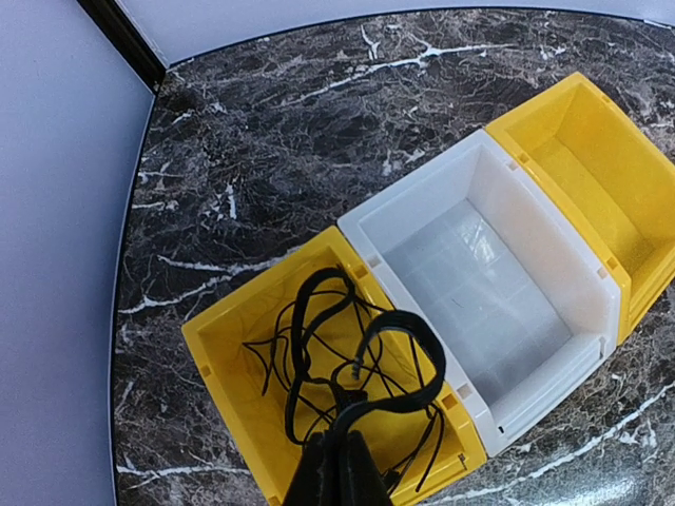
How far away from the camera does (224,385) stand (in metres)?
0.202

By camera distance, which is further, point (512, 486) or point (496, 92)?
point (496, 92)

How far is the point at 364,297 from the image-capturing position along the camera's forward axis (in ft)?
0.674

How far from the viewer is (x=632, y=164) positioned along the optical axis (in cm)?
21.4

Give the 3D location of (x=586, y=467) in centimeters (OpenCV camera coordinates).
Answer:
(20.1, 16.6, 19.8)

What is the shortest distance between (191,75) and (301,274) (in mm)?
360

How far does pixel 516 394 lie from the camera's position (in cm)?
21.1

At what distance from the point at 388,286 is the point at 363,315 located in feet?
0.255

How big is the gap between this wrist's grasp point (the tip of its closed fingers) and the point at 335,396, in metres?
0.166

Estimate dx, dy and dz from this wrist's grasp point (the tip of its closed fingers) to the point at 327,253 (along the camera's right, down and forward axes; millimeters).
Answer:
(-3, -55, 127)

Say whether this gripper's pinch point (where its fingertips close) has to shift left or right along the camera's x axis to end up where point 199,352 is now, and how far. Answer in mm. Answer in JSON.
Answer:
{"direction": "left", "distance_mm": 82}

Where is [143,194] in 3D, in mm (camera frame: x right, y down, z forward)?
(-208, -67, 368)

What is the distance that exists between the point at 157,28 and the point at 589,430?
2.204ft

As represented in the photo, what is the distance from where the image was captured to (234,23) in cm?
42.2

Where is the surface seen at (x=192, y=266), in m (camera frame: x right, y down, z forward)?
(-0.128, 0.011, 0.323)

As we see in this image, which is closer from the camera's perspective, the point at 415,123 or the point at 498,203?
the point at 498,203

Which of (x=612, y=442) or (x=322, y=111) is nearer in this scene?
(x=612, y=442)

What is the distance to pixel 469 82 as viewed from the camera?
32.9 cm

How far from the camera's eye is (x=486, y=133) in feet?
0.719

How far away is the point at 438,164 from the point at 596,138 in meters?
0.165

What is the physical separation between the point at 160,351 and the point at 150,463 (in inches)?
4.30

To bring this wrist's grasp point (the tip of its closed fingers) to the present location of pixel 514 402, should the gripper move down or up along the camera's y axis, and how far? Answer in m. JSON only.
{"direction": "down", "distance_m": 0.041}

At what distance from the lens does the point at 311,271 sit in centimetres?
22.7

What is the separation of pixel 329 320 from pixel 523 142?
0.213 meters

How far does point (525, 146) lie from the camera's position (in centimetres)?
26.5
